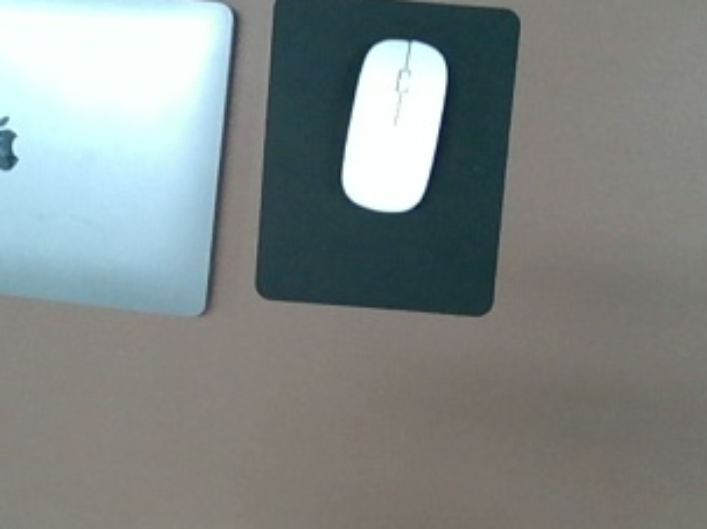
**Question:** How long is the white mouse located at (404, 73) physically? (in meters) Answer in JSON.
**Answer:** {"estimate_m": 0.112}

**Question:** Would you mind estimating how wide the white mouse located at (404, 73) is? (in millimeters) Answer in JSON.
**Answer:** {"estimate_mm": 58}

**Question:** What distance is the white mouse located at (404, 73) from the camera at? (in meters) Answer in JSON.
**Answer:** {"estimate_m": 0.584}

